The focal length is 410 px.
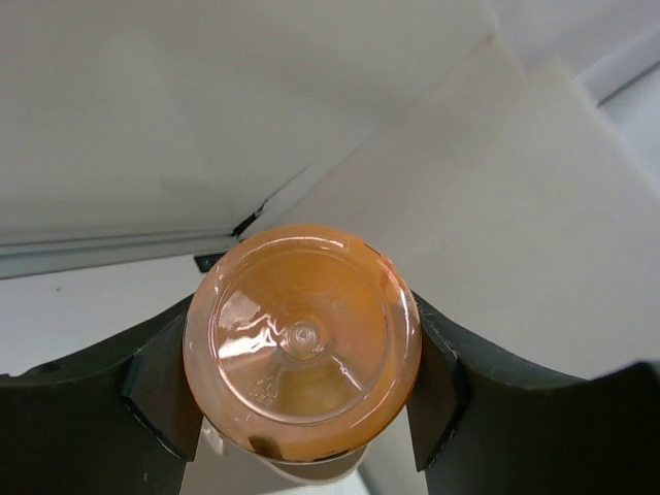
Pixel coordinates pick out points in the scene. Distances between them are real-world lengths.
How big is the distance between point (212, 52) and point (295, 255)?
0.324m

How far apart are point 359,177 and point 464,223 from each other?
0.193 metres

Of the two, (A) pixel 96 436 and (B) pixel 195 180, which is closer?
(A) pixel 96 436

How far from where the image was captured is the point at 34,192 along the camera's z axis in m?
0.408

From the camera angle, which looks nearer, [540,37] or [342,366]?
[342,366]

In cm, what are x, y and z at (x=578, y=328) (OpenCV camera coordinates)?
(33.9, 10.2, 53.2)

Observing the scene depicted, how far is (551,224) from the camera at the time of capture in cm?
53.9

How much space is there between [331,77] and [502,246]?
13.11 inches

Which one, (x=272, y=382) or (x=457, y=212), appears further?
(x=457, y=212)

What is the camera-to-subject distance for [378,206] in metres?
0.680

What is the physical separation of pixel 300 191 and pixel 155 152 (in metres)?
0.326

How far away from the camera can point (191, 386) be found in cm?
9.9

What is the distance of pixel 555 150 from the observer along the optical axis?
52.7 cm

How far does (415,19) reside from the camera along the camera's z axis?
0.461 meters

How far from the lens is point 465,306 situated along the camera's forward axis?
2.023 feet

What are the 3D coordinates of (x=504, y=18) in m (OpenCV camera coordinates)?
(0.255, -0.326, 0.559)

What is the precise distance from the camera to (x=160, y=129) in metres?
0.422
